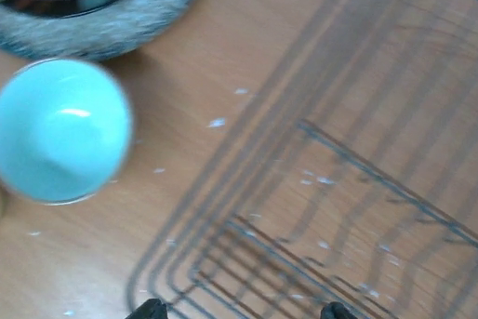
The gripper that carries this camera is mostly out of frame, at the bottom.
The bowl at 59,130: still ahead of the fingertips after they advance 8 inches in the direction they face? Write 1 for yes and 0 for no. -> 1
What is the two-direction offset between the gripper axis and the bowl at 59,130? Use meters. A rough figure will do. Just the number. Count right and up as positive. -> -0.17, -0.03
